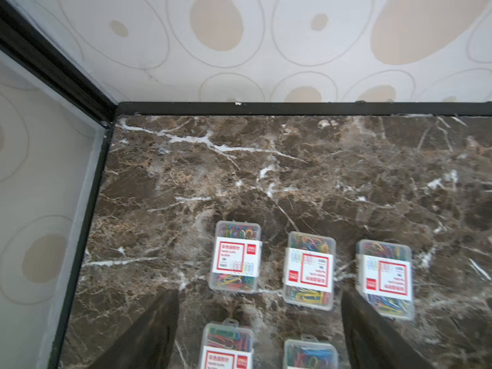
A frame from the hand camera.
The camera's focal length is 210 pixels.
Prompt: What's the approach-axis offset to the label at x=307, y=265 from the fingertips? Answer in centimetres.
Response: 9.7 cm

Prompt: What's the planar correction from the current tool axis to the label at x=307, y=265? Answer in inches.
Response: Right 2.0 in, down 3.3 in

